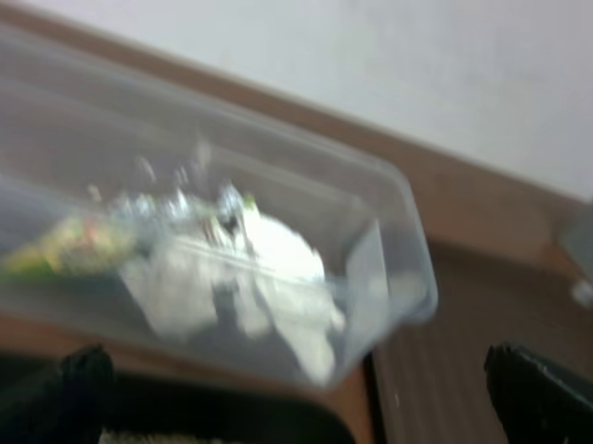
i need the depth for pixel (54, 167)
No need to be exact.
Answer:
around 30 centimetres
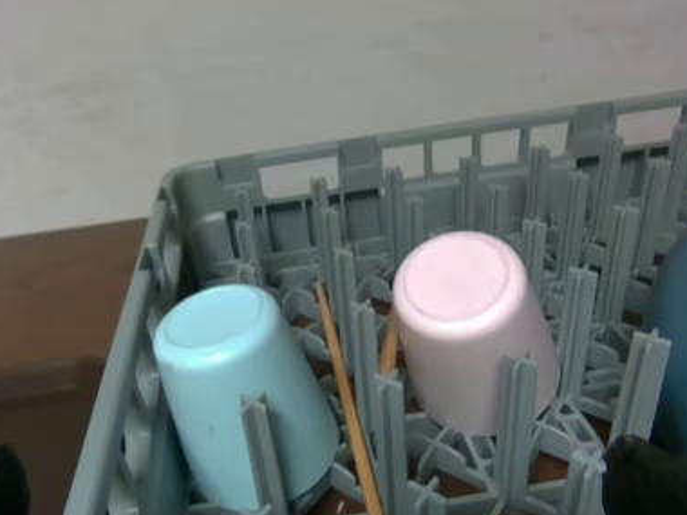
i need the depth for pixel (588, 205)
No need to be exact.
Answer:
around 47 centimetres
